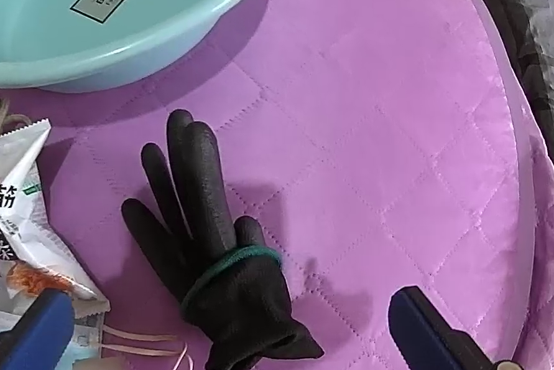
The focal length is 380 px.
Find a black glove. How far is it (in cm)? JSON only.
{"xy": [222, 275], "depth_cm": 18.1}
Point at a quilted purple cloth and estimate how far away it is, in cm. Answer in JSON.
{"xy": [381, 145], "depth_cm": 25.4}
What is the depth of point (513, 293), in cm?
22.3
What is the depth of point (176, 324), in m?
0.220
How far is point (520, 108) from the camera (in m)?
0.268
